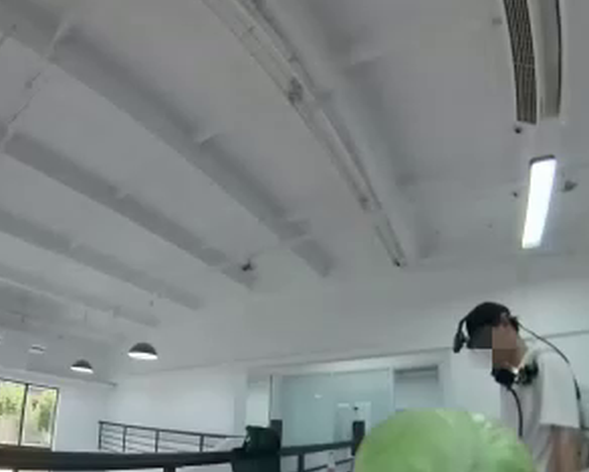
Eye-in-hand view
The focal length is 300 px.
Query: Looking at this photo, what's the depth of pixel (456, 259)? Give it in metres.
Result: 4.27 m
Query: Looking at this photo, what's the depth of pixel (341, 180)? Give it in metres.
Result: 3.12 m
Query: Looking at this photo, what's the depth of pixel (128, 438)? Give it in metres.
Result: 4.73 m
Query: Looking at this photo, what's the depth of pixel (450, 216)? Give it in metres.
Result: 3.89 m
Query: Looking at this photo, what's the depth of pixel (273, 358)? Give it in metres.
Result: 4.54 m
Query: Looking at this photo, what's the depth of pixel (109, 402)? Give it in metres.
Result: 5.56 m
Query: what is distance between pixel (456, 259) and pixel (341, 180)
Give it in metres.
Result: 2.33 m
